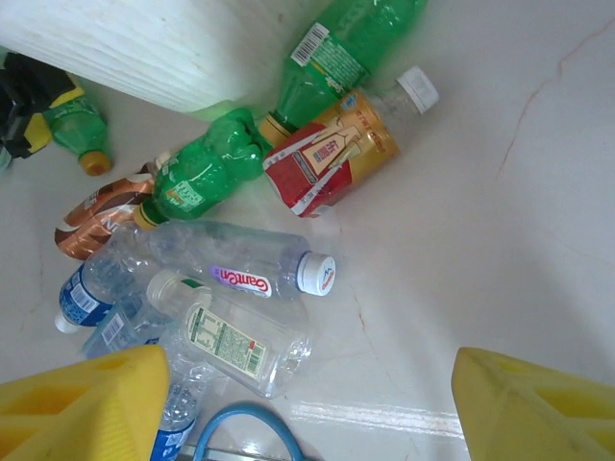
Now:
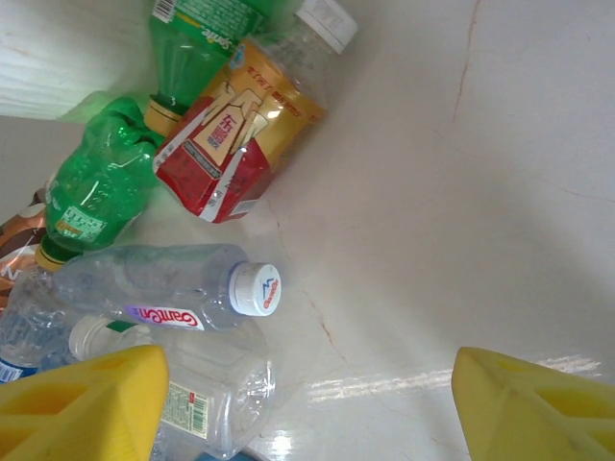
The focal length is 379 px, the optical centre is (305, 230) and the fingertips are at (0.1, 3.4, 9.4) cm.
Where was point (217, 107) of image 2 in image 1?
[327, 133]
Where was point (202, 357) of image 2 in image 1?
[263, 317]
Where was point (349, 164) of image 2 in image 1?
[409, 195]
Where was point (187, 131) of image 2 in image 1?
[299, 145]
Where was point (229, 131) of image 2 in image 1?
[331, 151]
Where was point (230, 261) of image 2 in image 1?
[302, 248]
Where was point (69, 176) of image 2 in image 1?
[189, 157]
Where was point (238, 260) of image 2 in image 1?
[307, 249]
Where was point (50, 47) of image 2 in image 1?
[216, 66]
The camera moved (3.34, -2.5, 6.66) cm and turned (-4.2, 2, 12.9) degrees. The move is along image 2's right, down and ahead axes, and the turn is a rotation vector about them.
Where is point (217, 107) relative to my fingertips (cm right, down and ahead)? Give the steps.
In image 1: (327, 133)
Lens distortion: small
With the camera's turn undone = (327, 133) rotated by (4.2, -2, -12.9) degrees = (288, 102)
Shift in x = 288 - 217 = 71 px
Pixels from centre = 288 - 305 = -17 px
Depth = (focal length * move right - pixels from centre * move ahead) / shift = (379 * 3.34 - (-17) * 6.66) / 71 = (1265.86 - (-113.22)) / 71 = 1379.08 / 71 = 19.4 cm
Right of the camera = (x - centre x) * depth / focal length = (217 - 305) * 19.4 / 379 = -4.5 cm
Down from the camera = (y - centre y) * depth / focal length = (107 - 230) * 19.4 / 379 = -6.3 cm
From the fingertips = (right, down, depth) - fingertips = (-4.5, -6.3, 19.4) - (0.1, 3.4, 9.4) = (-4.6, -9.7, 10.0) cm
Would closing now pinch that exact spot? no
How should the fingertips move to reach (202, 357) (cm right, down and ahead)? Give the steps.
In image 1: (263, 317)
Lens distortion: small
With the camera's turn undone = (263, 317) rotated by (4.2, -2, -12.9) degrees = (268, 297)
Shift in x = 268 - 202 = 66 px
Pixels from centre = 268 - 305 = -37 px
Depth = (focal length * move right - pixels from centre * move ahead) / shift = (379 * 3.34 - (-37) * 6.66) / 66 = (1265.86 - (-246.42)) / 66 = 1512.28 / 66 = 22.9 cm
Right of the camera = (x - centre x) * depth / focal length = (202 - 305) * 22.9 / 379 = -6.2 cm
Down from the camera = (y - centre y) * depth / focal length = (357 - 230) * 22.9 / 379 = 7.7 cm
From the fingertips = (right, down, depth) - fingertips = (-6.2, 7.7, 22.9) - (0.1, 3.4, 9.4) = (-6.3, 4.3, 13.5) cm
Would closing now pinch that exact spot? no
